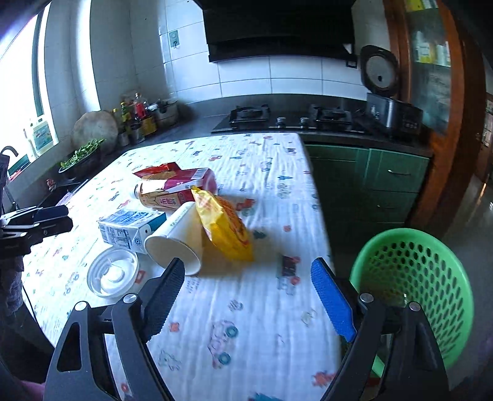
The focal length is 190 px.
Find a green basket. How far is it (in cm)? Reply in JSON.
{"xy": [403, 266], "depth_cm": 27.1}
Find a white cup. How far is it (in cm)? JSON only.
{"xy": [178, 237], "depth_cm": 19.3}
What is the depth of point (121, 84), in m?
0.870
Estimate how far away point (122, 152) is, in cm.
79.5
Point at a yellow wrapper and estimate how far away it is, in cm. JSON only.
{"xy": [226, 231], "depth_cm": 19.7}
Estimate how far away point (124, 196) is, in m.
0.408
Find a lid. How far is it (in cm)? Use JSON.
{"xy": [112, 273], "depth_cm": 22.4}
